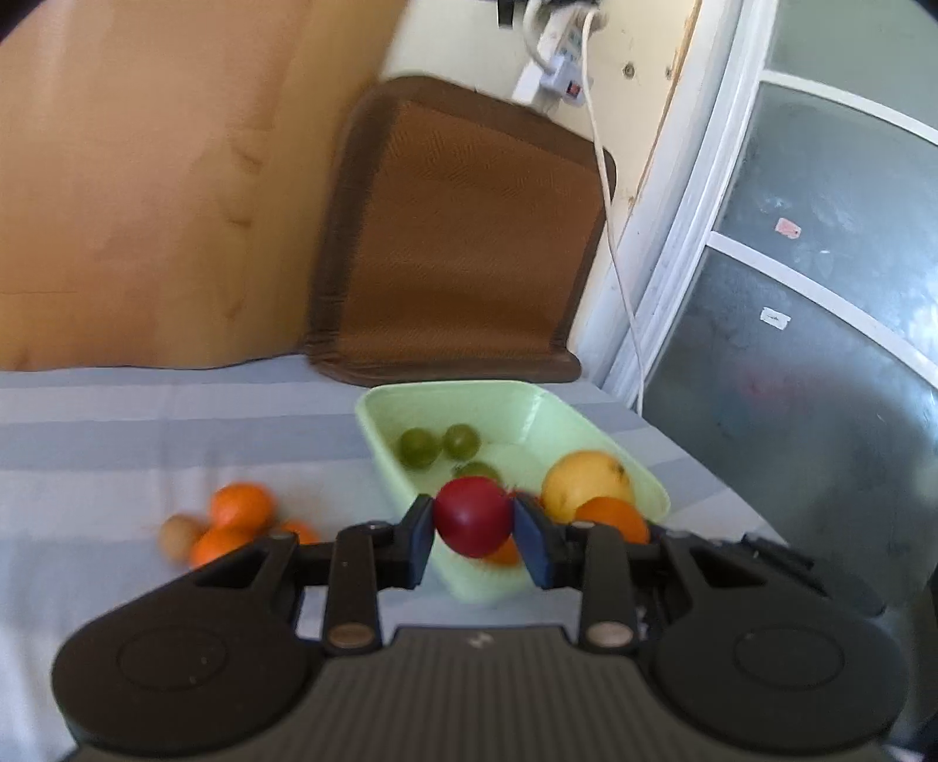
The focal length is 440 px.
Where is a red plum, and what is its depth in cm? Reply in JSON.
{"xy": [472, 516], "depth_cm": 14.3}
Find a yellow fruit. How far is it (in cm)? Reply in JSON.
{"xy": [586, 482], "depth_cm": 25.5}
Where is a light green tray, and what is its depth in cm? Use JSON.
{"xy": [411, 404], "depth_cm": 30.3}
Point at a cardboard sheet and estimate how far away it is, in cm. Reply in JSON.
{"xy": [146, 176], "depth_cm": 23.5}
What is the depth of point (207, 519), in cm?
20.5
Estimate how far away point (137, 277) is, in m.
0.272
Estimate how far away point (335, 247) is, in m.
0.381
